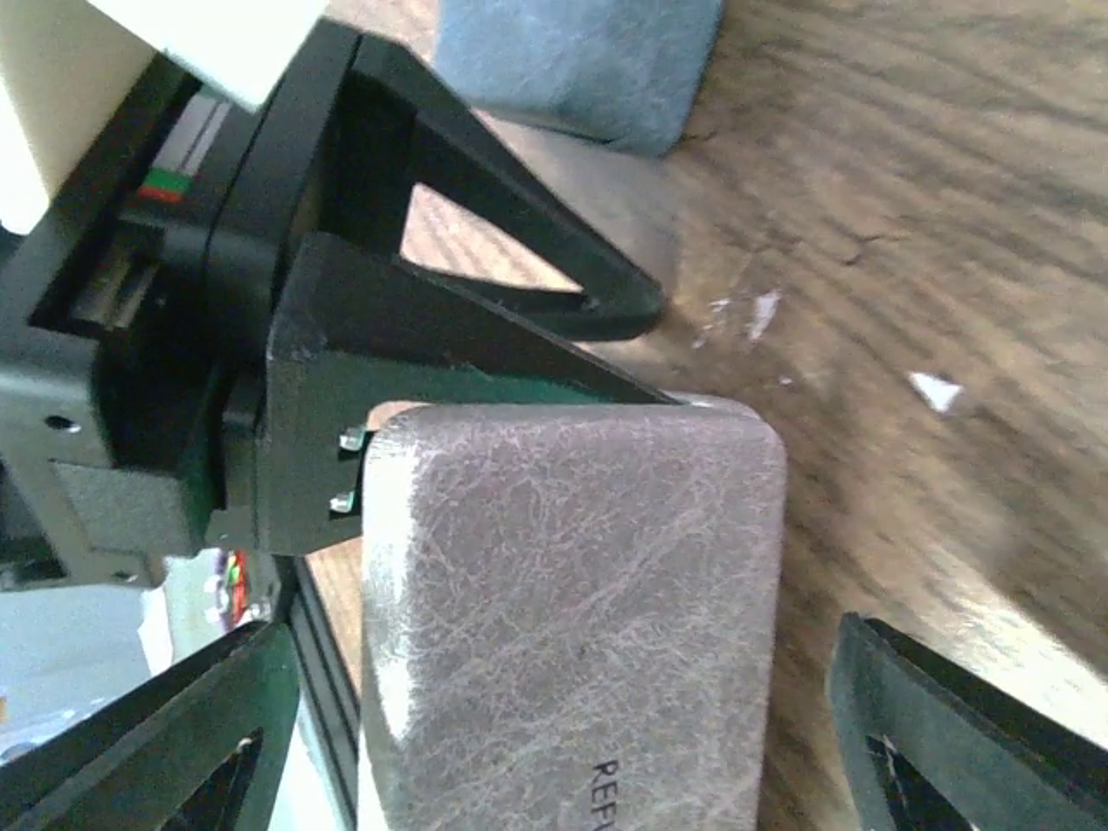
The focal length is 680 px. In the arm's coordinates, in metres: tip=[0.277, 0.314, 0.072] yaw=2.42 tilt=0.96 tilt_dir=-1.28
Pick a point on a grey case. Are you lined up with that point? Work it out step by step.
Grey case: pixel (572, 570)
Where the gripper would land if lowered vertically: (561, 659)
Gap right in the picture ≈ 0.003 m
Gap up in the picture ≈ 0.013 m
Picture right, in the arm's axes = (cos(yaw), sin(yaw)) = (cos(2.42), sin(2.42)) = (-0.751, 0.661)
Picture up, in the arm's axes = (-sin(yaw), cos(yaw)) = (-0.661, -0.751)
Move = gap right × picture right + gap up × picture up = 0.003 × (-0.751, 0.661) + 0.013 × (-0.661, -0.751) = (-0.011, -0.008) m
Goal = tip + move = (0.277, 0.314) + (-0.011, -0.008) = (0.266, 0.306) m
Distance to move = √((-0.011)² + (-0.008)²) = 0.014 m
Lined up (within 0.02 m)? 0.014 < 0.02, so yes
